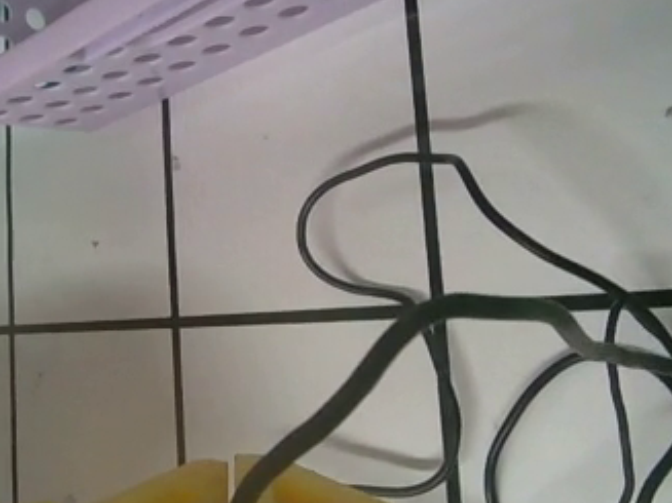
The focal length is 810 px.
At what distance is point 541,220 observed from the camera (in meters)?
0.210

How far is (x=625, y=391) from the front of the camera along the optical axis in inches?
7.82

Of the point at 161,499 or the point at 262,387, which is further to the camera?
the point at 262,387

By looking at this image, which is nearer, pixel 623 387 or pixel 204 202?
pixel 623 387

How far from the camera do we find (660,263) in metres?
0.195

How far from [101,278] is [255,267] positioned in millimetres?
76

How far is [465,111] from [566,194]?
0.035 meters

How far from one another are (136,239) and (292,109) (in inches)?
3.21

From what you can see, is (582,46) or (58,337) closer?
(582,46)

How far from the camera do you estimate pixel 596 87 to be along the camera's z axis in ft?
0.666

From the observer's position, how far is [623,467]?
199mm

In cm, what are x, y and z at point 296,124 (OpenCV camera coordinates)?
(-1.3, -4.0, 25.2)

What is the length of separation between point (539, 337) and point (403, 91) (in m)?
0.076

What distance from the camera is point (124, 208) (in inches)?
11.66

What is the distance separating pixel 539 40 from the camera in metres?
0.211

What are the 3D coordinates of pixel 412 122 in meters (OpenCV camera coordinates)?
(0.021, -0.036, 0.230)

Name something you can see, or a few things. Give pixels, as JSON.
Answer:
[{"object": "cables", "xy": [461, 306]}]

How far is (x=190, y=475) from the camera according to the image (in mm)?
85
